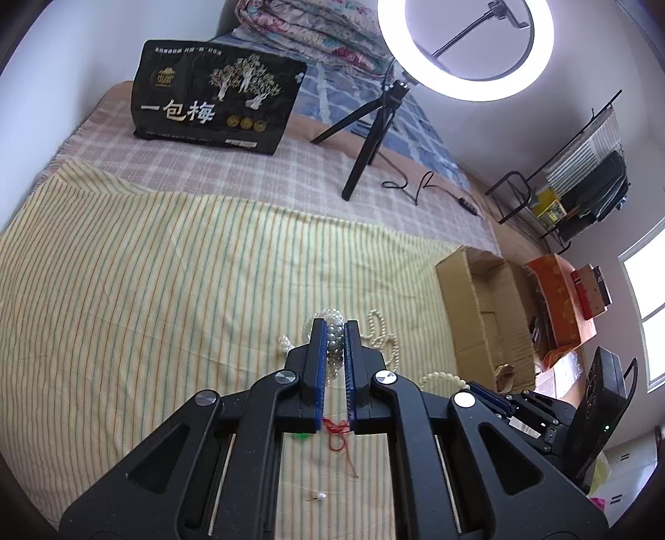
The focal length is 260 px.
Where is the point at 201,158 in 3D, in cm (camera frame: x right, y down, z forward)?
(-17.8, -14.0, 29.2)

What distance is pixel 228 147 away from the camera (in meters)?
0.327

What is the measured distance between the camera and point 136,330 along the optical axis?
170 mm

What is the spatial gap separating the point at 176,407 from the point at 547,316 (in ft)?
6.440

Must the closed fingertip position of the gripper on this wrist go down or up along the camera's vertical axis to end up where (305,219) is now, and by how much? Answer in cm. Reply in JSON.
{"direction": "up", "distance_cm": 8.9}

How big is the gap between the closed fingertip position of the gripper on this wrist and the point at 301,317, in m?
0.131

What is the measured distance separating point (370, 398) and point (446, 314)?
0.325 metres

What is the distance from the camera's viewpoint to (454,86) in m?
0.266

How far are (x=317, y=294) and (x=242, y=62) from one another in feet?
1.001

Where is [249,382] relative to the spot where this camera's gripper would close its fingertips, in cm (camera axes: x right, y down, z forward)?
(-7.4, 7.2, 7.0)

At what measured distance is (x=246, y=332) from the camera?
0.222m

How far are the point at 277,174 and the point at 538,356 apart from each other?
1.680m

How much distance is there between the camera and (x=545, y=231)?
90.32 inches

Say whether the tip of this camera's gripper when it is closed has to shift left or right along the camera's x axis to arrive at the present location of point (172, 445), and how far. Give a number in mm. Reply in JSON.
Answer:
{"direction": "left", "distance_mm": 44}

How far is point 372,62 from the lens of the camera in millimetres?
802

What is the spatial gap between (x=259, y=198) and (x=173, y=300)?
16.4 centimetres

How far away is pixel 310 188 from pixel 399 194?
0.619 ft

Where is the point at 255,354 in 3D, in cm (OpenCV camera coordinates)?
(-7.1, 8.4, 21.6)

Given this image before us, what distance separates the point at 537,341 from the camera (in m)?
1.163

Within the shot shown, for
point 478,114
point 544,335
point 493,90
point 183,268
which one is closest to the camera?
point 183,268

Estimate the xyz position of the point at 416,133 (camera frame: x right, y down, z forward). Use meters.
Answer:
(0.285, -0.442, 0.772)

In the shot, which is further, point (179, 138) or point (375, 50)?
point (375, 50)

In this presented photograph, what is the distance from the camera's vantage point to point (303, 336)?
0.238 meters

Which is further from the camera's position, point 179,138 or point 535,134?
point 535,134

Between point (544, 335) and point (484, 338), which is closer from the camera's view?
point (484, 338)

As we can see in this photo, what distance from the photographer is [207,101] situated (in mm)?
257

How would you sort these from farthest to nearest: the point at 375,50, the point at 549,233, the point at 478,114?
the point at 549,233 → the point at 478,114 → the point at 375,50
